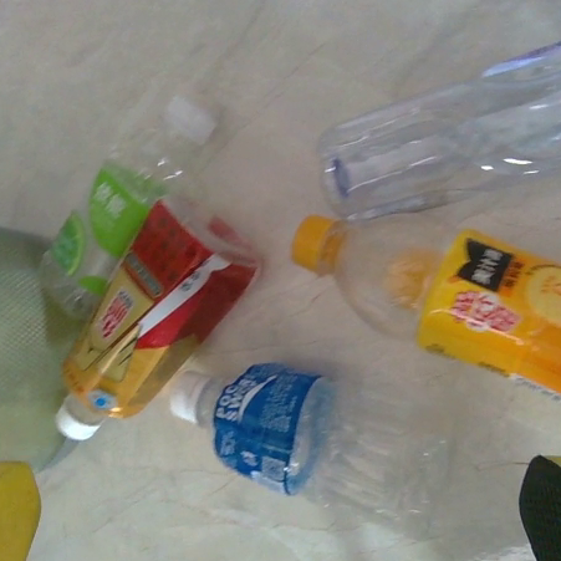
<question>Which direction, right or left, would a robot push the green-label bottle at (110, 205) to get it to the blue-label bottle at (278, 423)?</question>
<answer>right</answer>
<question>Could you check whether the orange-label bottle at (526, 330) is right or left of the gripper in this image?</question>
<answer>right</answer>
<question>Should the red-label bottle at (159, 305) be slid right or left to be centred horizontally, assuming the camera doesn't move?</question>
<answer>right</answer>
